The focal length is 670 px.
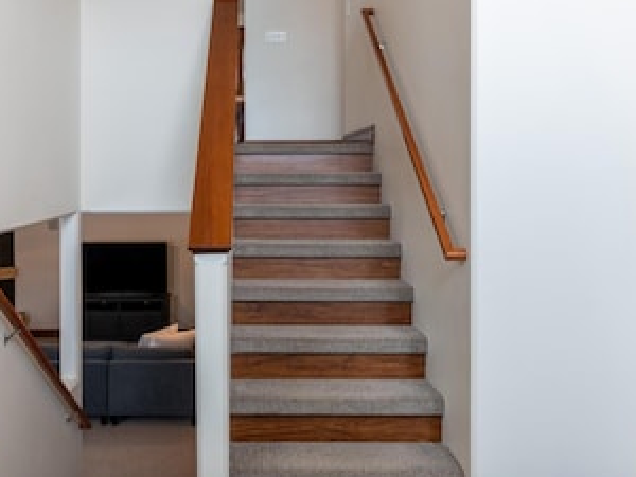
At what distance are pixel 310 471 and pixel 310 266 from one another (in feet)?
3.96

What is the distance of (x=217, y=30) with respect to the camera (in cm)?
389

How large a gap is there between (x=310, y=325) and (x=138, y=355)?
11.4ft

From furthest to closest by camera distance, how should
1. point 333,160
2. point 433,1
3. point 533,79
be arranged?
1. point 333,160
2. point 433,1
3. point 533,79

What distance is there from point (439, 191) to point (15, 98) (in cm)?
219

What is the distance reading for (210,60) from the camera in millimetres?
3506

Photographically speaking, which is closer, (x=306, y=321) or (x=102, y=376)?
(x=306, y=321)

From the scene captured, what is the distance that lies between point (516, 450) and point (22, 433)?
2476mm

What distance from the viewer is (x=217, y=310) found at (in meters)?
2.39

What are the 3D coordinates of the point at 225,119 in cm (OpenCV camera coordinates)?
(-42, -54, 299)

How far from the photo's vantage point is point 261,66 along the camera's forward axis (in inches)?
220

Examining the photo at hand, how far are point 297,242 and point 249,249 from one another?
26 centimetres

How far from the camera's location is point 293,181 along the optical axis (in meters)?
4.18

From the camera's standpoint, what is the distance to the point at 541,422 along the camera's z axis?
261cm

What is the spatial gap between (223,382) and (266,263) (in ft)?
4.05

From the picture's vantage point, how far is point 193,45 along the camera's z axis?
4761 millimetres

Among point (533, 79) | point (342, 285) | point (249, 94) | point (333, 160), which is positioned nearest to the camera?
point (533, 79)

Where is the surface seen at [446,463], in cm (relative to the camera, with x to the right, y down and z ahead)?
(49, 87, 280)

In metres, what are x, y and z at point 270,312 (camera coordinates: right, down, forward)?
(-0.25, 0.36, 3.40)

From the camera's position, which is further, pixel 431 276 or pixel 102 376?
pixel 102 376

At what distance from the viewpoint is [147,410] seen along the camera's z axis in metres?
6.43

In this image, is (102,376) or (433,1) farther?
(102,376)

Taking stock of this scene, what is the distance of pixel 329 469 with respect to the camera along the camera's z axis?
107 inches
